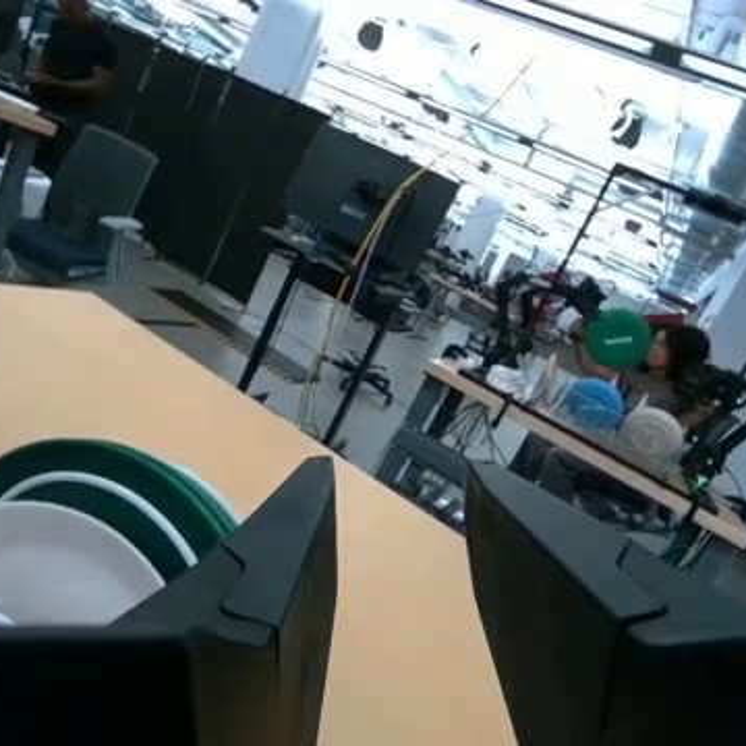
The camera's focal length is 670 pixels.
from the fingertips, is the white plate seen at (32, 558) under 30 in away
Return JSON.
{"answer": true}
